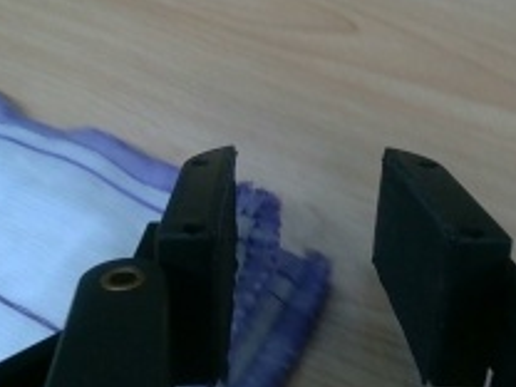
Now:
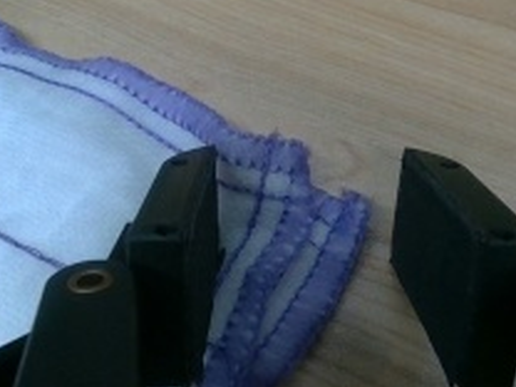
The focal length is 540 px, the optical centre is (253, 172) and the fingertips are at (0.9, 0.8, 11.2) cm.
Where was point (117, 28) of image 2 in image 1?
[107, 99]
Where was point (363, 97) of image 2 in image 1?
[329, 164]
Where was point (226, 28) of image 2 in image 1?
[207, 99]
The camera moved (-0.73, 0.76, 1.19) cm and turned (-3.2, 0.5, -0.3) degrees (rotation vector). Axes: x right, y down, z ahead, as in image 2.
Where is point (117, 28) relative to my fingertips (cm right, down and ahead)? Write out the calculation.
Match in image 1: (107, 99)
Lens distortion: small
Corrected for the turn = (107, 99) rotated by (3.2, -0.5, 0.3) degrees = (101, 67)
Disparity in y = 67 − 28 = 39 px
Pixels from centre = 67 − 172 = -105 px
Depth = (focal length × move down − pixels from centre × move ahead) / disparity = (540 × 0.76 − (-105) × 1.19) / 39 = (410.4 − (-124.95)) / 39 = 535.35 / 39 = 13.7 cm
Right of the camera = (x − centre x) × depth / focal length = (117 − 253) × 13.7 / 540 = -3.5 cm
Down from the camera = (y − centre y) × depth / focal length = (28 − 172) × 13.7 / 540 = -3.7 cm
From the fingertips = (right, down, depth) − fingertips = (-3.5, -3.7, 13.7) − (0.9, 0.8, 11.2) = (-4.4, -4.5, 2.5) cm
Between the fingers? no
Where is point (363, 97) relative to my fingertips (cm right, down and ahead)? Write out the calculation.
Match in image 1: (329, 164)
Lens distortion: small
Corrected for the turn = (329, 164) rotated by (3.2, -0.5, 0.3) degrees = (324, 134)
Disparity in x = 324 − 363 = -39 px
Pixels from centre = 324 − 253 = 71 px
Depth = (focal length × move right − pixels from centre × move ahead) / disparity = (540 × (-0.73) − 71 × 1.19) / (-39) = (-394.2 − 84.49) / (-39) = -478.69 / (-39) = 12.3 cm
Right of the camera = (x − centre x) × depth / focal length = (363 − 253) × 12.3 / 540 = 2.5 cm
Down from the camera = (y − centre y) × depth / focal length = (97 − 172) × 12.3 / 540 = -1.7 cm
From the fingertips = (right, down, depth) − fingertips = (2.5, -1.7, 12.3) − (0.9, 0.8, 11.2) = (1.6, -2.5, 1.1) cm
Between the fingers? no
